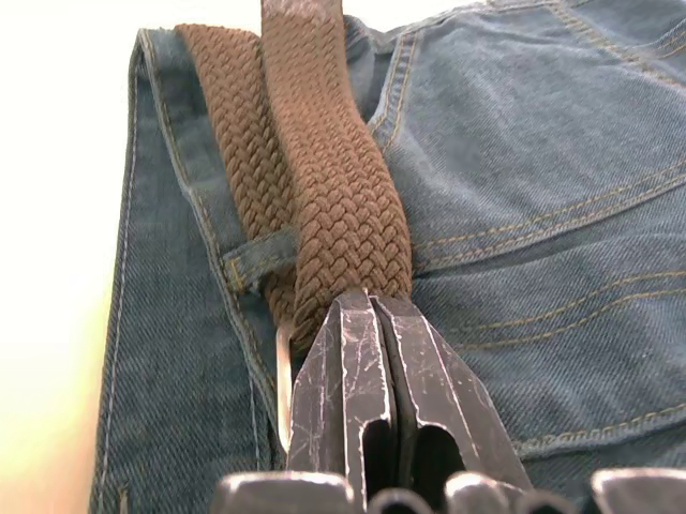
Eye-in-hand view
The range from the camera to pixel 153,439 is 102 mm.
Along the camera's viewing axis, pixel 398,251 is 106 mm out.
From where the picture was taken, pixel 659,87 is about 194 mm away.
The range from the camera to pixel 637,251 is 133 mm.
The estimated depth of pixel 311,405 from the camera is 61 mm.
